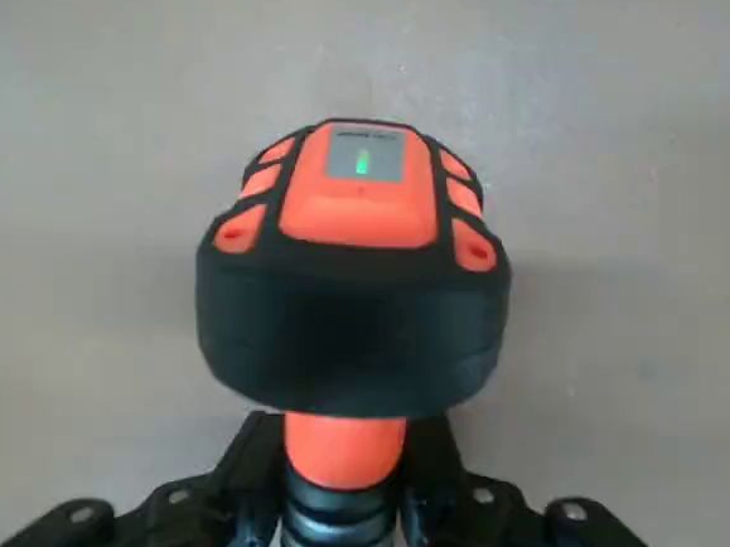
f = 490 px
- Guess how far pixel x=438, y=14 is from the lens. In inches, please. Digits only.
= 6.6
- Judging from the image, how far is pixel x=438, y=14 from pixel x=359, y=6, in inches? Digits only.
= 1.1
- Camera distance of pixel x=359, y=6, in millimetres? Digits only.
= 169
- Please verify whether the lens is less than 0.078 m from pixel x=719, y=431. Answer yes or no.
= No.
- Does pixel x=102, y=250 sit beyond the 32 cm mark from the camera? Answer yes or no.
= No.
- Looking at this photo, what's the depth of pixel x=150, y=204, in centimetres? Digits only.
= 18.3
